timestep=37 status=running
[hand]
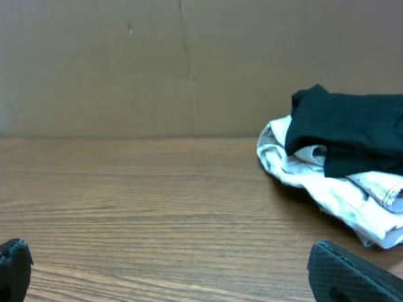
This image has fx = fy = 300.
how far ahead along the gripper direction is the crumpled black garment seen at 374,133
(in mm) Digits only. 247
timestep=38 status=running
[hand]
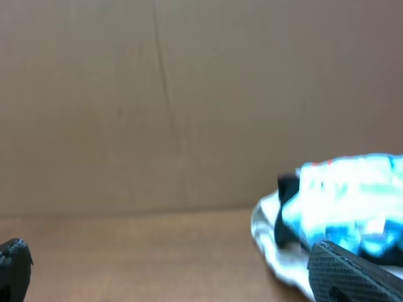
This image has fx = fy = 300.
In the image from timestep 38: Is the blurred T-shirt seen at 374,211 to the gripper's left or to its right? right
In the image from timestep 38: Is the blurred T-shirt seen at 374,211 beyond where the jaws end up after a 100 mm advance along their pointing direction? Yes
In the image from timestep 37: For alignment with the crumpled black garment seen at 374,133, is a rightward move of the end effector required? Yes
